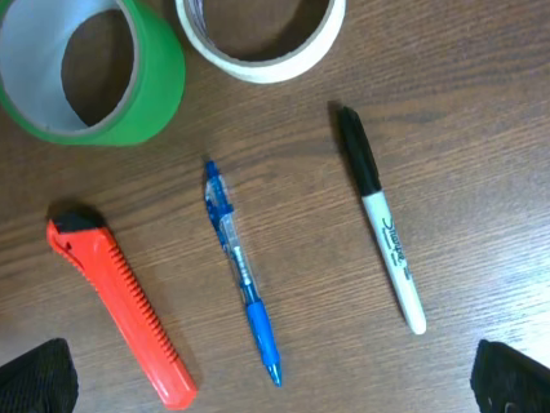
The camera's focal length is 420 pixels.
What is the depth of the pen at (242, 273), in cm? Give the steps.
True span ~ 14.1 cm
Edge pixels: (205, 168), (281, 384)
Span in pixels = sqrt((281 - 205)**2 + (384 - 168)**2) = 229 px
Distance = focal length * true span / span in pixels = 420 * 14.1 / 229 = 25.9 cm
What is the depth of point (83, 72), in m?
0.263
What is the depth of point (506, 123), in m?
0.227
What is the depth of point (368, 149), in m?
0.234
